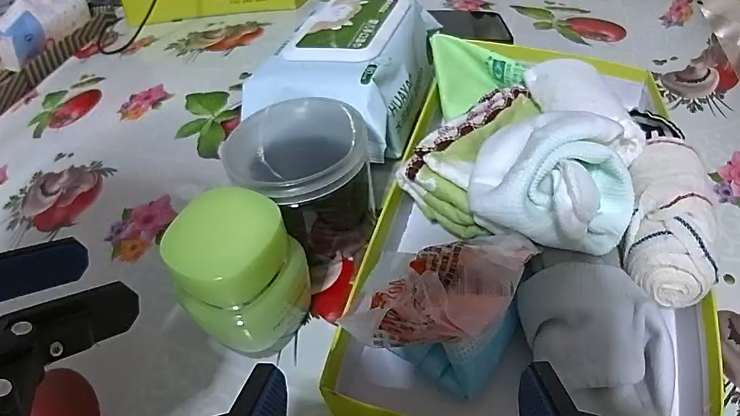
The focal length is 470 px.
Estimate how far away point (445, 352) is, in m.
0.177
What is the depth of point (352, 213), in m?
0.223
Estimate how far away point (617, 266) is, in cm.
18.0
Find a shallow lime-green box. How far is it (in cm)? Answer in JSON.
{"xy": [368, 387], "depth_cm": 18.8}
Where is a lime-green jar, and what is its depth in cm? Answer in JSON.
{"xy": [241, 277], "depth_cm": 16.5}
